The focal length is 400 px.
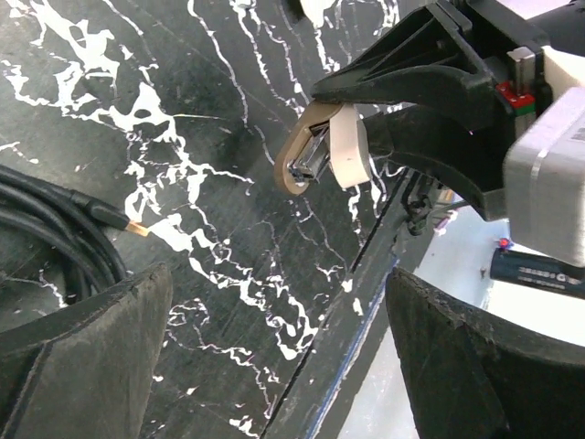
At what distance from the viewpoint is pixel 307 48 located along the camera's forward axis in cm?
29.1

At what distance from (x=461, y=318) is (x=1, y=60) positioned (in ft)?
0.606

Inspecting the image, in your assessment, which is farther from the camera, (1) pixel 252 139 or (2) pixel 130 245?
(1) pixel 252 139

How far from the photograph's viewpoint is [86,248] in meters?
0.178

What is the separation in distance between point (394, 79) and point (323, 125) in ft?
0.177

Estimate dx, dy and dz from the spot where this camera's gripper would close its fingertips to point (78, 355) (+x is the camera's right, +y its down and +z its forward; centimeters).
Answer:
(-3.8, 0.9, -7.0)

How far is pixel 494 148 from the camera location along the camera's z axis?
183mm

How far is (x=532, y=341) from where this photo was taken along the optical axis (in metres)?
0.078

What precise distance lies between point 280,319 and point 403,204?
0.730 ft

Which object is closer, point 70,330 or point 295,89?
point 70,330

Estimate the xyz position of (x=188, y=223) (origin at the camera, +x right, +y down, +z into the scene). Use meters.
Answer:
(-0.061, 0.002, 0.231)

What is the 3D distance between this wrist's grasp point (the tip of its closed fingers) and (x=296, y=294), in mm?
180

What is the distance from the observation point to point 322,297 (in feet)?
1.161

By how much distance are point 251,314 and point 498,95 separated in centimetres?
20.6

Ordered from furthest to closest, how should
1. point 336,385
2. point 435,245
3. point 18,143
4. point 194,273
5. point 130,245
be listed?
1. point 435,245
2. point 336,385
3. point 194,273
4. point 130,245
5. point 18,143

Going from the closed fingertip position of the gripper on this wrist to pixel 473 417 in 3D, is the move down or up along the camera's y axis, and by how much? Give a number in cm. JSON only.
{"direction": "down", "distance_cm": 2.2}

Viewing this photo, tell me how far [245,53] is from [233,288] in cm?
15.2

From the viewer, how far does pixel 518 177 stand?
11.6cm

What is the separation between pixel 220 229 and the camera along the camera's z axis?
25.1 cm

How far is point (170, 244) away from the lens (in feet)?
0.731

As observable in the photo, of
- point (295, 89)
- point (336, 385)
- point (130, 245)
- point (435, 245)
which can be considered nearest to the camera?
point (130, 245)

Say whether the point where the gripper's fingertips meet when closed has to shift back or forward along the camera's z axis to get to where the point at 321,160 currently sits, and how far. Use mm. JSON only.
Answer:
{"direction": "forward", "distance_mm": 84}

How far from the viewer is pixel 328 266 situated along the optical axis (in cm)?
35.4

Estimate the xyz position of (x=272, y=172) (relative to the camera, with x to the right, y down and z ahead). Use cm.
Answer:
(-1.4, -3.3, 28.0)

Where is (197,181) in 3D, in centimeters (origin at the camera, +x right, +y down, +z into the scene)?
(-5.6, -2.2, 23.2)

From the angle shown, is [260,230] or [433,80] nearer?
[433,80]
